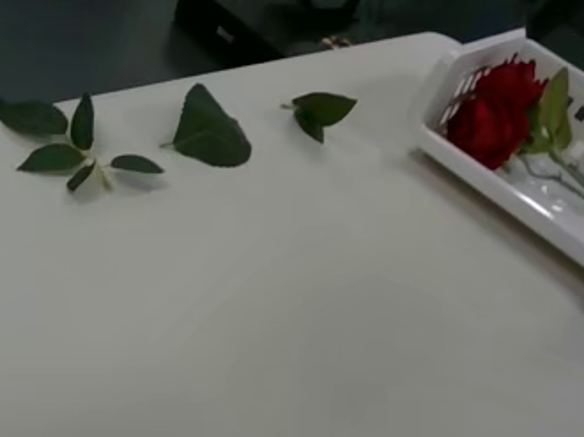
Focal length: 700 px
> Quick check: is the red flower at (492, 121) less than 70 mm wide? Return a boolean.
False
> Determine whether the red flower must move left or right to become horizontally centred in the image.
Left.
